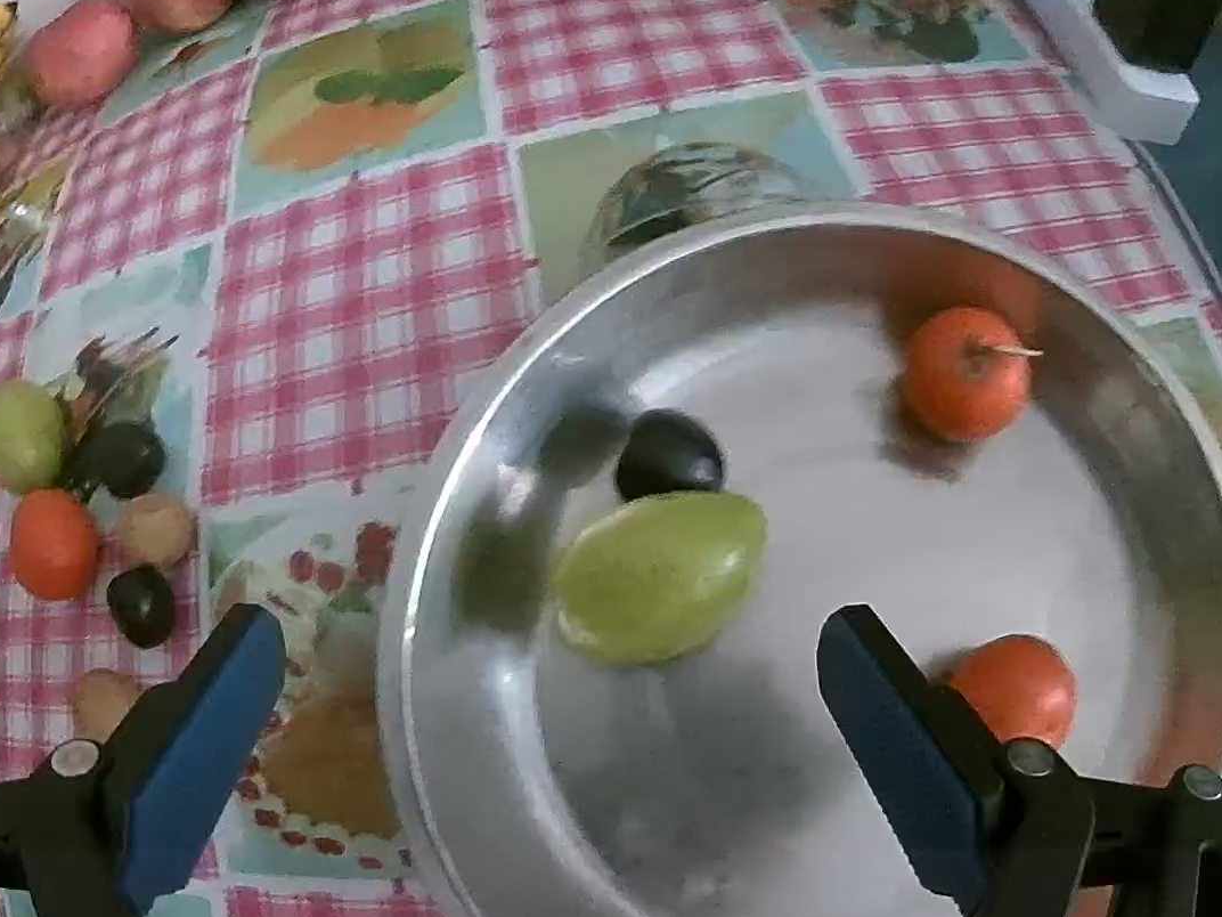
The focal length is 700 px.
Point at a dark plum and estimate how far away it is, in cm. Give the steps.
Location: (667, 454)
Edge pixels: (619, 457), (720, 447)
Span in the image = √((720 - 619)² + (457 - 447)²) = 101 px
True span ≈ 2.5 cm
Depth = focal length · true span / span in the image = 700 · 2.5 / 101 = 17.3 cm
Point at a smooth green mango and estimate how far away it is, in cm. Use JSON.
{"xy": [661, 577], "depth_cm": 14.5}
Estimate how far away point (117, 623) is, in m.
0.184
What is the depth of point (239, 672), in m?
0.092
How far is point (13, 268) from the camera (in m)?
0.291
